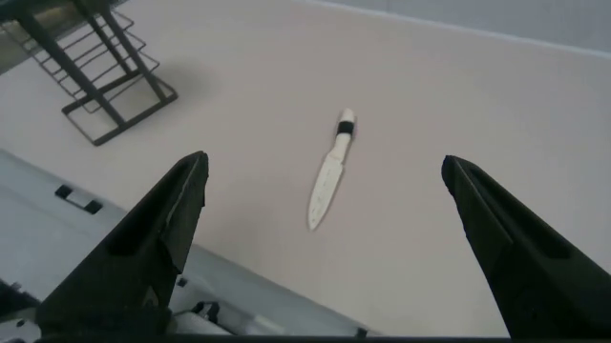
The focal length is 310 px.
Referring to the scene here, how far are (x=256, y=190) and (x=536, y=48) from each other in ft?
1.85

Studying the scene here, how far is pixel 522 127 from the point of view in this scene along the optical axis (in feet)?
1.55

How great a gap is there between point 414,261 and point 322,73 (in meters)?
0.34

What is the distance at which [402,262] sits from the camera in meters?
0.36

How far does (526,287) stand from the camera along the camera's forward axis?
7.7 cm

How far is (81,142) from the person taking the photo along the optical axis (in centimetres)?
47.7

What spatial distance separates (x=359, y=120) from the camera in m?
0.48

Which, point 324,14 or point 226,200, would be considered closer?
point 226,200

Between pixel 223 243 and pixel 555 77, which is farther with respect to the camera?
pixel 555 77

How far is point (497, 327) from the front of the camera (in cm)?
30.6

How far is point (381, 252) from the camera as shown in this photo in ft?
1.20

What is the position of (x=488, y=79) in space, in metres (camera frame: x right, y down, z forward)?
(0.313, -0.155, 0.531)

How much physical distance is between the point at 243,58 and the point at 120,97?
0.22 m

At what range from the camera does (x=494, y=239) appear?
0.295ft

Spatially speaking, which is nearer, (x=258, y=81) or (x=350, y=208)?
(x=350, y=208)

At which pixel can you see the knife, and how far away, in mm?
(332, 176), 419 mm

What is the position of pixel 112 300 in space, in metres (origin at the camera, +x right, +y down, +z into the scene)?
(-0.039, 0.027, 0.063)

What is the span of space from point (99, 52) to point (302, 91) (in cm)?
40.9
